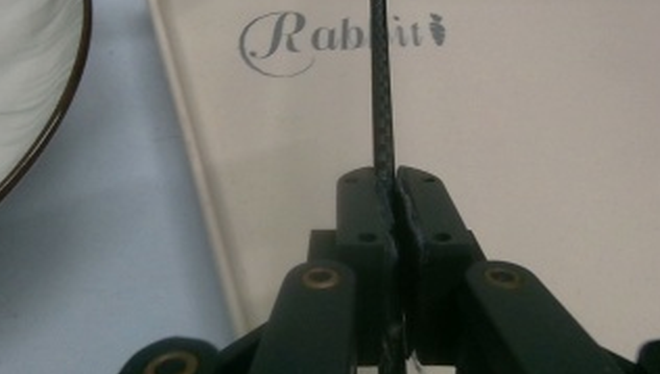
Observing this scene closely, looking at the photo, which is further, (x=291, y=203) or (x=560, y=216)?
(x=560, y=216)

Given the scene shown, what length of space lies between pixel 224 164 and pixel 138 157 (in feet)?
0.085

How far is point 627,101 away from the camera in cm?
23.7

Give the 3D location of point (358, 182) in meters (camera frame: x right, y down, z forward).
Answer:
(0.006, -0.001, 0.099)

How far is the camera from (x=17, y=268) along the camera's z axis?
11.9 cm

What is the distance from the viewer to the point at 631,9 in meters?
0.281

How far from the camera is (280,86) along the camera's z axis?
6.60 inches

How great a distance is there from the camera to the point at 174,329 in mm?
125

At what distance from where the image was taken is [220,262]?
0.408 feet

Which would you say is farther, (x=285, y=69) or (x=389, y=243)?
(x=285, y=69)

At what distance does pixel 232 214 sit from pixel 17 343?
0.062 metres

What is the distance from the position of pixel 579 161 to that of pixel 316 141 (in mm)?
127

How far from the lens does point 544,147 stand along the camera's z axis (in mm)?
200

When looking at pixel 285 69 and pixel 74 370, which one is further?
pixel 285 69

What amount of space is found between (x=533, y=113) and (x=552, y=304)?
0.164 m

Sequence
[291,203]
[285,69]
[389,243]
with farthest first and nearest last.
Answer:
1. [285,69]
2. [291,203]
3. [389,243]

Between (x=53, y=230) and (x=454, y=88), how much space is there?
15.9 centimetres

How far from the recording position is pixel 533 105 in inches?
8.26

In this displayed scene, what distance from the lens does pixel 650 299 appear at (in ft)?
0.604

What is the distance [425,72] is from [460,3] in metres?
0.057

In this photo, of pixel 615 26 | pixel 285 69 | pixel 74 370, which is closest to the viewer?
pixel 74 370

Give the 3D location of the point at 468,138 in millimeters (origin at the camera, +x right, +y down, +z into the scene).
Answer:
(58, -20, 187)

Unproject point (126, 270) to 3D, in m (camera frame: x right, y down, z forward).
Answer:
(-0.056, 0.023, 0.127)
